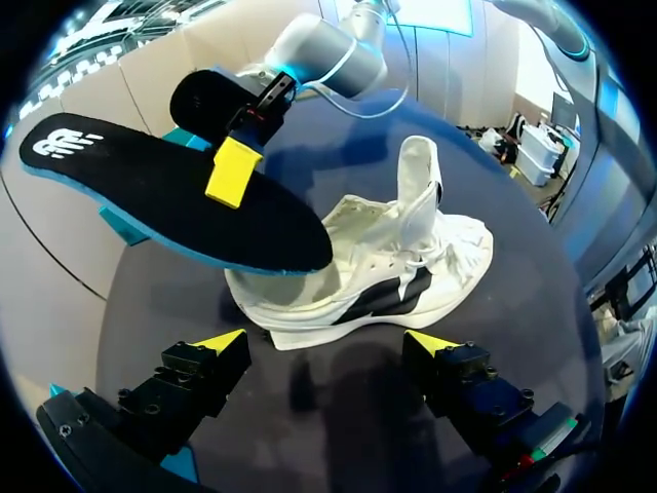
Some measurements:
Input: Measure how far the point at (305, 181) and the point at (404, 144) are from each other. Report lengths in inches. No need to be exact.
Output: roughly 11 in
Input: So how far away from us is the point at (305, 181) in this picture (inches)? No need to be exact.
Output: It's about 15 in away.
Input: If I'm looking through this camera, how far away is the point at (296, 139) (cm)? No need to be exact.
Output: 52 cm from the camera.
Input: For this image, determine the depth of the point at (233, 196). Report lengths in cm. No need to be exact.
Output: The depth is 11 cm.
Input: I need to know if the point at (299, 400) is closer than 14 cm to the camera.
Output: no
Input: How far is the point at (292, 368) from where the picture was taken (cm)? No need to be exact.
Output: Looks like 21 cm.
